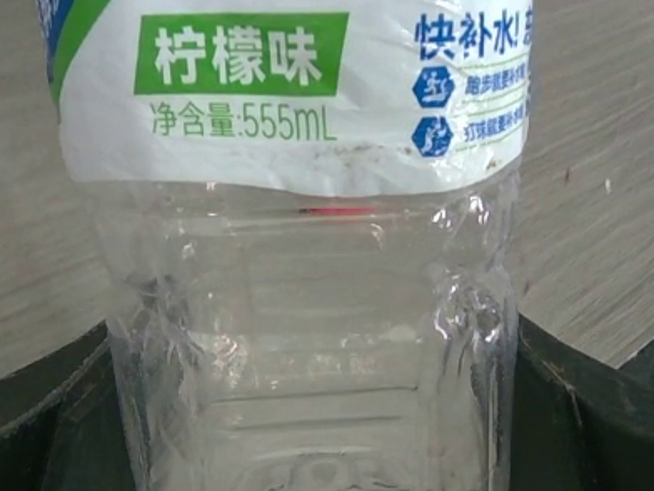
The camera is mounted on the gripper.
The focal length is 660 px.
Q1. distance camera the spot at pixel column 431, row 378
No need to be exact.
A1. About 9 cm

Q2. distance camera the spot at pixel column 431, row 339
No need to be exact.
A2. About 9 cm

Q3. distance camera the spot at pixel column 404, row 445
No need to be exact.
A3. About 9 cm

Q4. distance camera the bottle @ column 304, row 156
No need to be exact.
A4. About 8 cm

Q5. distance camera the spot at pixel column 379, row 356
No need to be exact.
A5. About 9 cm

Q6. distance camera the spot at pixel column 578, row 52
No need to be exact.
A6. About 38 cm

